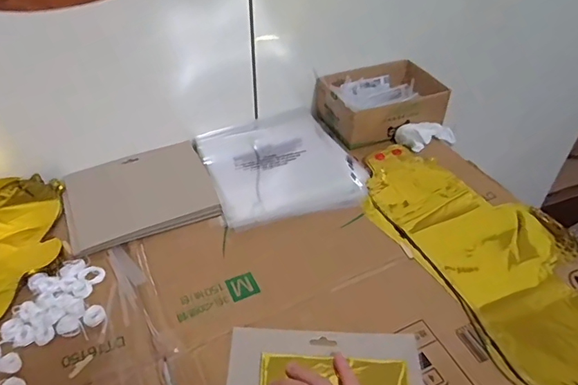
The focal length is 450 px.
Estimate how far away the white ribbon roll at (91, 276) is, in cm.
52.9
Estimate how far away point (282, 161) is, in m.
0.67
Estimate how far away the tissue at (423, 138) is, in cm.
72.4
